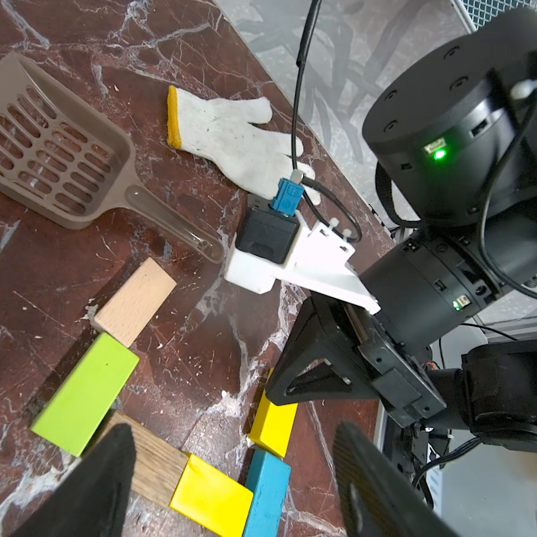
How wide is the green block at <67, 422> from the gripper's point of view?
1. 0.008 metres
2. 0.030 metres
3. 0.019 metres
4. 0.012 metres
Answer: 2. 0.030 metres
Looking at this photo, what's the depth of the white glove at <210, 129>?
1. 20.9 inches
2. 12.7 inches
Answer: 2. 12.7 inches
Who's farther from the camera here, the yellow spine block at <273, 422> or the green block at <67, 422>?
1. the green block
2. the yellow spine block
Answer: 2. the yellow spine block
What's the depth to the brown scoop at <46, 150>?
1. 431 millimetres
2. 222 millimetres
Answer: 2. 222 millimetres
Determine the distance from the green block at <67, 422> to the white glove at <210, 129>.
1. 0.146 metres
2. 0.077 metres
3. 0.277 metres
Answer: 3. 0.277 metres
